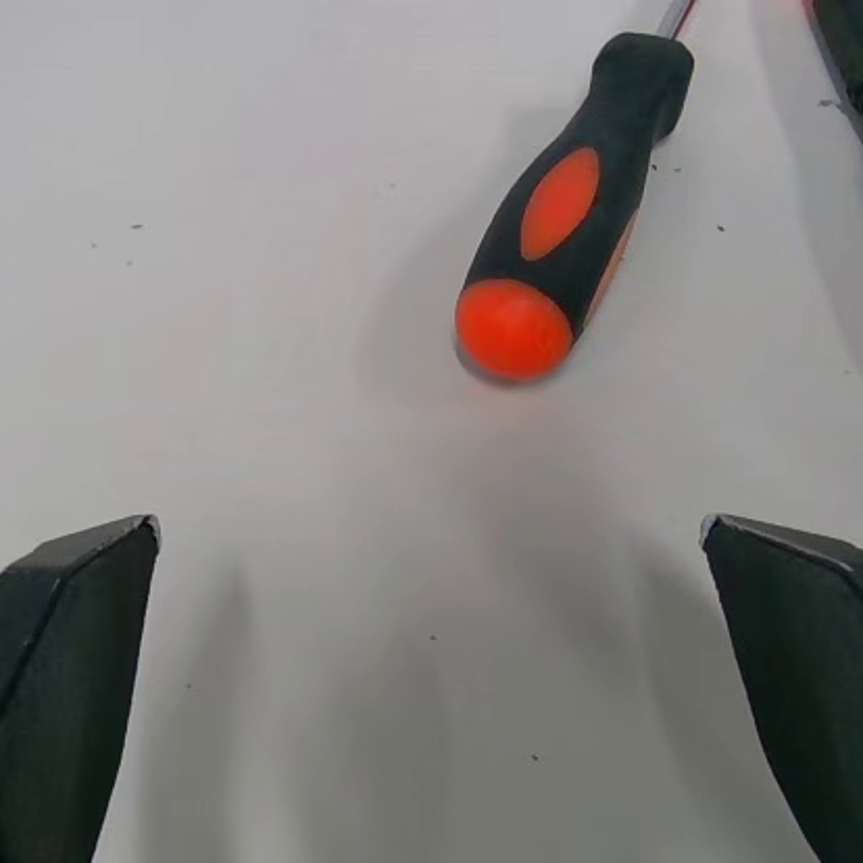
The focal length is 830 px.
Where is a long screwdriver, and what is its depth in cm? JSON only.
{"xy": [540, 272], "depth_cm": 14.3}
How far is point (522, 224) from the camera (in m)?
0.15
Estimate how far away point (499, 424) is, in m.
0.15
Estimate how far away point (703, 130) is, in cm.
17.1
